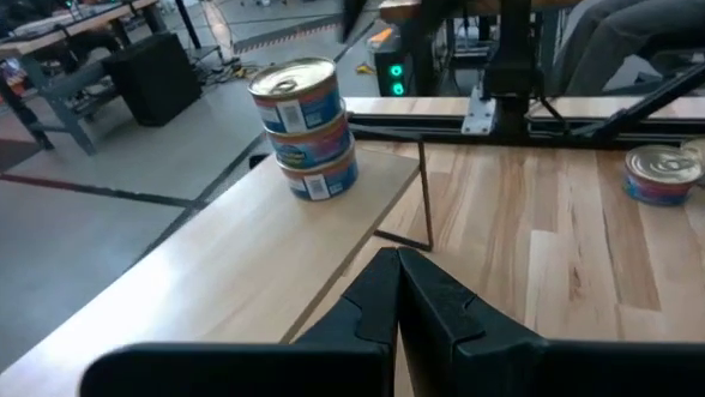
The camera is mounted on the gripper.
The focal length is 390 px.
(1) Estimate the real-world distance between the spot at <360, 104> and the spot at <56, 65>. A rough figure will do.
Solution: 3.2 meters
(2) Depth to the spot at <56, 65>, please. A rough figure will do.
Solution: 3.0 meters
(3) distance from camera to the spot at <163, 49>? A rough figure will do.
Solution: 3.2 meters
(4) Quick check: how far is the spot at <163, 49> from the spot at <277, 0>? A rough figure will do.
Solution: 2.9 meters
(5) Depth estimate for the spot at <360, 104>, please. A rough figure will do.
Solution: 0.9 meters
